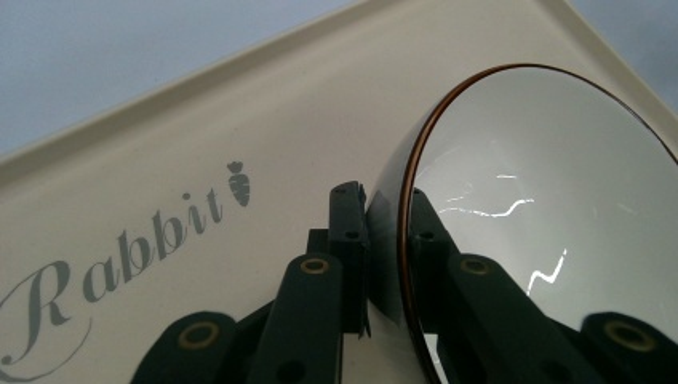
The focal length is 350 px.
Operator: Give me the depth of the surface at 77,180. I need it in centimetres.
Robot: 13.0
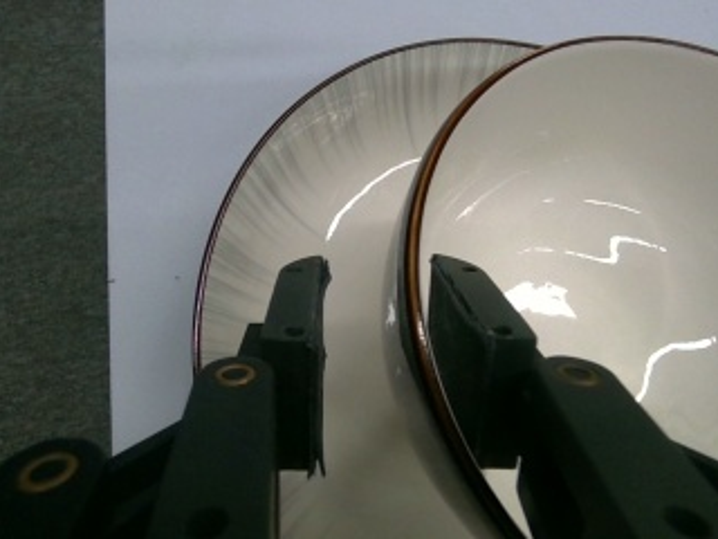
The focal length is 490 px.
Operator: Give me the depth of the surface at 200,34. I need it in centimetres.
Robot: 17.3
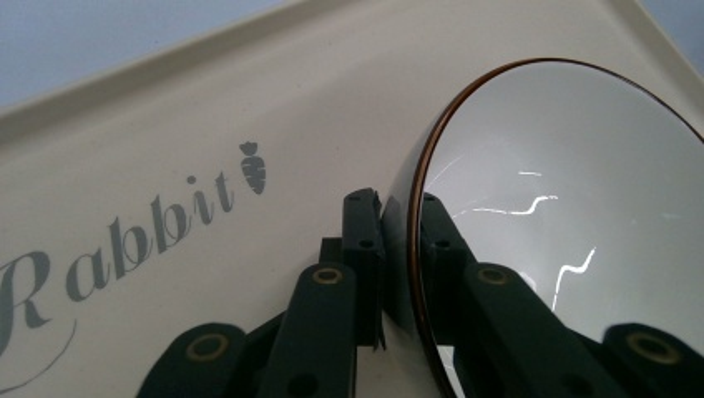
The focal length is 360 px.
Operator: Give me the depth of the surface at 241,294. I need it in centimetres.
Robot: 11.9
